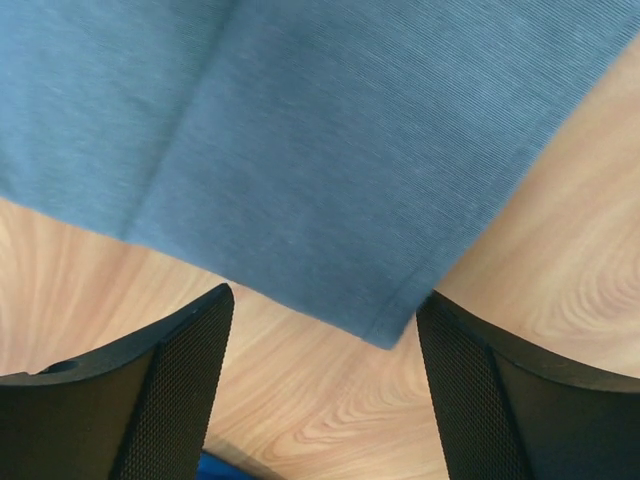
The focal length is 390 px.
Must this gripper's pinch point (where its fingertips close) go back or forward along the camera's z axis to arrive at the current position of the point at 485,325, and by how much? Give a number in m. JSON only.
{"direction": "back", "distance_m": 0.045}

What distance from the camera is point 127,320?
0.211 meters

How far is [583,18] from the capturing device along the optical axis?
0.091m

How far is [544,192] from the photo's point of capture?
116 mm

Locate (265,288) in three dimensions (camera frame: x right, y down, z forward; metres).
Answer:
(-0.025, 0.018, 0.157)

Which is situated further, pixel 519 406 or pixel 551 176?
pixel 551 176

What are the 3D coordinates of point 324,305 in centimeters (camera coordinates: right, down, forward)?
(-0.1, 2.5, 15.5)

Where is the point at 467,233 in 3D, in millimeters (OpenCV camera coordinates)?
(46, -3, 128)

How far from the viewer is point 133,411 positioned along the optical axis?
0.243 ft

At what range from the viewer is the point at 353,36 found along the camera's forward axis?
10.5 cm

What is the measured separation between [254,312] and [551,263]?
122 millimetres

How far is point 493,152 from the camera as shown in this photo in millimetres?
113

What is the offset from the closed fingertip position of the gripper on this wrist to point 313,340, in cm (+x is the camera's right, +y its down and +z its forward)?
(-0.5, 2.5, 3.1)

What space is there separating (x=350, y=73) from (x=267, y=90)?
0.085ft

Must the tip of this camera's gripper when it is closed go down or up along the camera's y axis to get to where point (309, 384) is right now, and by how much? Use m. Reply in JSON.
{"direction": "down", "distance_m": 0.052}

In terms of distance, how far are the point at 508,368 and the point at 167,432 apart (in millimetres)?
76

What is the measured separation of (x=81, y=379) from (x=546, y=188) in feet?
0.407

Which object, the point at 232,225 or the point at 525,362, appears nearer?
the point at 525,362

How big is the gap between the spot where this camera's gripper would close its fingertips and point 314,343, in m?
0.042

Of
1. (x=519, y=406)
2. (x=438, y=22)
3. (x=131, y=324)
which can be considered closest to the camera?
(x=519, y=406)

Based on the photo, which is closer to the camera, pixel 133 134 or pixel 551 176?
pixel 551 176

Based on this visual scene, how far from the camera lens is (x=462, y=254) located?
0.132m

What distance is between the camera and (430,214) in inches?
4.99

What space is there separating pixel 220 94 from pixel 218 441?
234 millimetres

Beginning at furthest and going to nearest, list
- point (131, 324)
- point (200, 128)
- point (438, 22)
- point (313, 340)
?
point (131, 324)
point (313, 340)
point (200, 128)
point (438, 22)

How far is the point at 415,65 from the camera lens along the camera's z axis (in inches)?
4.14

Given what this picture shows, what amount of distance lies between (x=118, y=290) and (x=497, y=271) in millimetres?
178
